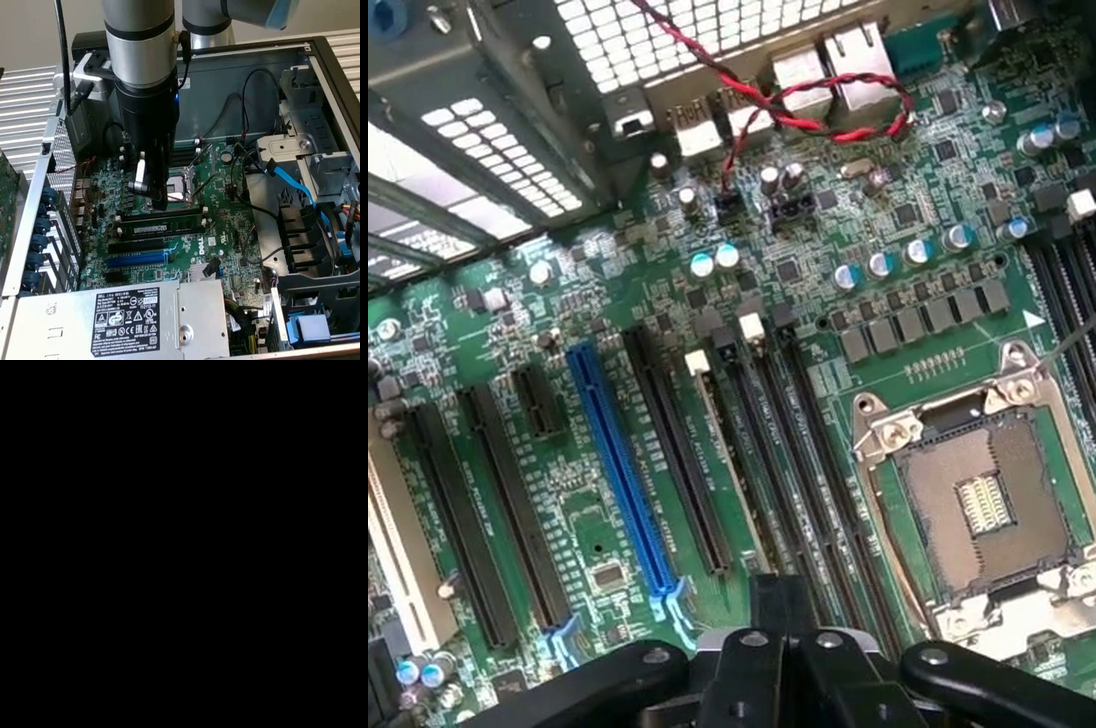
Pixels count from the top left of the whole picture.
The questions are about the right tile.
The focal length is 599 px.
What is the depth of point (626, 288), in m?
0.213
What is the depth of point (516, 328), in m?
0.214
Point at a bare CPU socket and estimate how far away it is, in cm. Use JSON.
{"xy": [991, 508], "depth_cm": 21.2}
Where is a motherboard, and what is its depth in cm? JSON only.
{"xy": [553, 303], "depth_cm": 21.4}
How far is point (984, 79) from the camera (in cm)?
21.0
